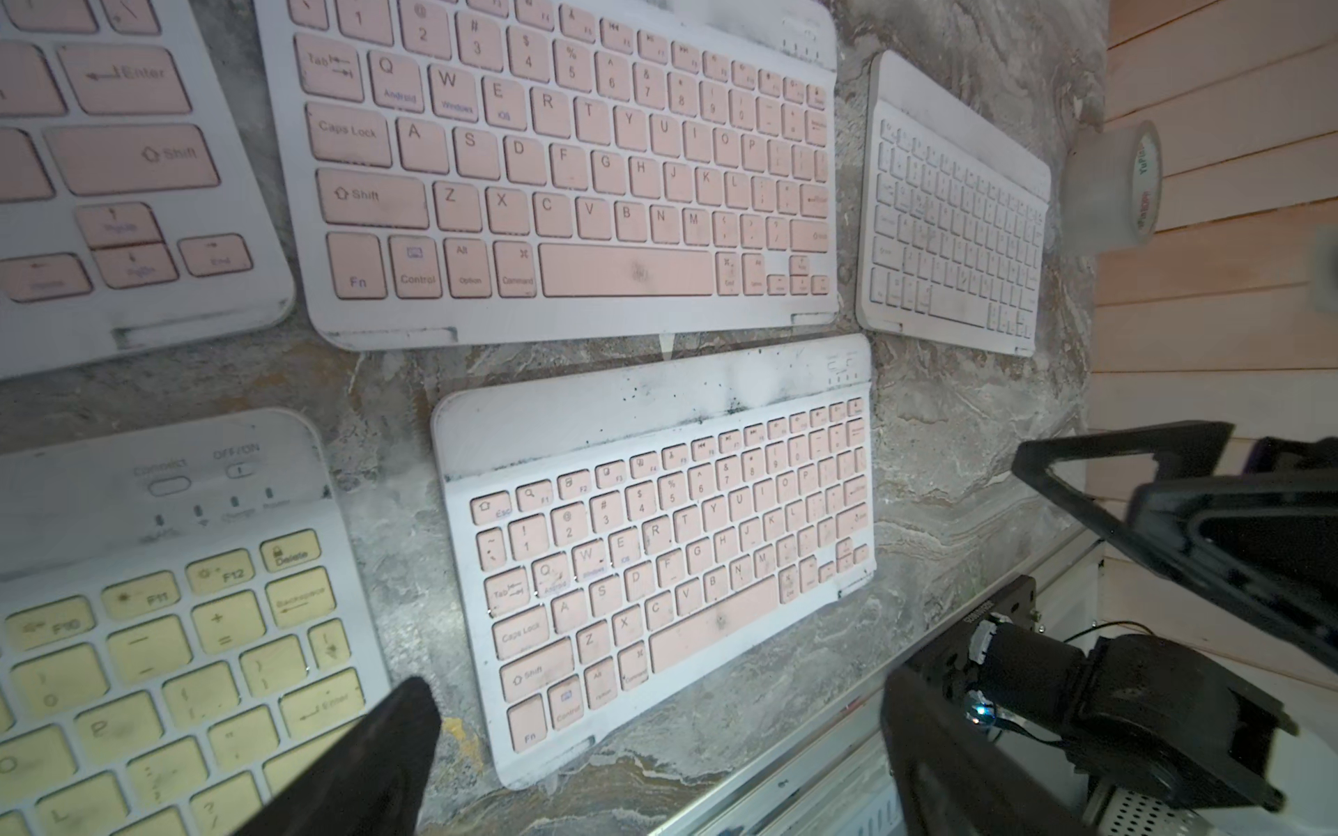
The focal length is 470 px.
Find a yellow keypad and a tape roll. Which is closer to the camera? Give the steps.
Yellow keypad: pixel (118, 729), depth ≈ 12.5 cm
Tape roll: pixel (1112, 172), depth ≈ 39.0 cm
Depths: 12.5 < 39.0
Closer to the camera: yellow keypad
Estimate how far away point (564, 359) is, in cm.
18.4
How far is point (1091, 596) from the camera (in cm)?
53.5
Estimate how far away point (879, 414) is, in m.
0.30
